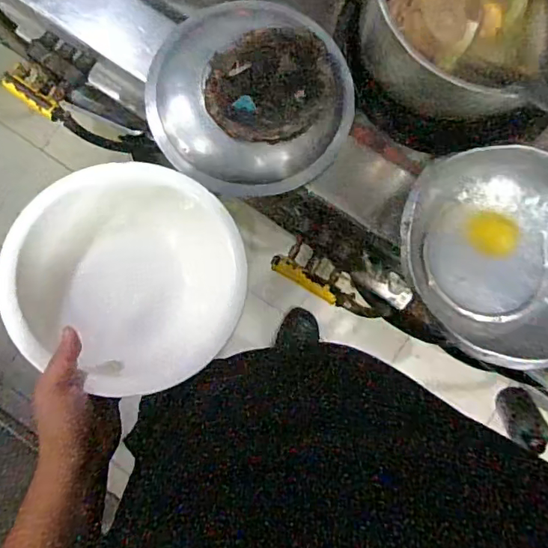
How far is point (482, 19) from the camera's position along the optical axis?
2.086 feet

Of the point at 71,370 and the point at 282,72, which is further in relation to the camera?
the point at 282,72

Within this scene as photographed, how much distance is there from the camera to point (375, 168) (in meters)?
0.998

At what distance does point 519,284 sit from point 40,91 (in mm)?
763

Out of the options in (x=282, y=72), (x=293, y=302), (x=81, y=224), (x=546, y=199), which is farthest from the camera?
(x=293, y=302)

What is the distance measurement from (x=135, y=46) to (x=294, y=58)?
0.811 ft

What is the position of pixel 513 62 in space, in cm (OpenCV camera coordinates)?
(31.7, -28.6, 67.0)

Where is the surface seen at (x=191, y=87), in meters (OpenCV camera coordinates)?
(-0.117, -0.263, 0.666)

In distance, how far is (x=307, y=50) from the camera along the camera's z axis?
2.075ft

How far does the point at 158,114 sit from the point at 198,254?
24.6cm

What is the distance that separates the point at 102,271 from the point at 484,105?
1.572ft

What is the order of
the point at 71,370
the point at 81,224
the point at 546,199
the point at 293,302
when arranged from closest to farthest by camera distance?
the point at 71,370, the point at 81,224, the point at 546,199, the point at 293,302

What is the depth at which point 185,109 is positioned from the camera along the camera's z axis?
0.671 m

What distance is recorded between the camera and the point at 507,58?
0.671 m

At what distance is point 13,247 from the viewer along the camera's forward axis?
0.490 m

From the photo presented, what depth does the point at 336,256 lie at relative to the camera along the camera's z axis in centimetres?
75.3

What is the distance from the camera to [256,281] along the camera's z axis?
1.411m

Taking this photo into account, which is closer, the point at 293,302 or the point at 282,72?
the point at 282,72

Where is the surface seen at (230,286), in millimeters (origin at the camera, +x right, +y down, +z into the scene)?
(-50, 11, 545)

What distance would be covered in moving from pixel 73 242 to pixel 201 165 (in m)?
0.228

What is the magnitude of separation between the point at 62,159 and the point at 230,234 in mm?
1184

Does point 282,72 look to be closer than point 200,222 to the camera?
No

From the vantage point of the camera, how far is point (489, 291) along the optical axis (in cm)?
72.5
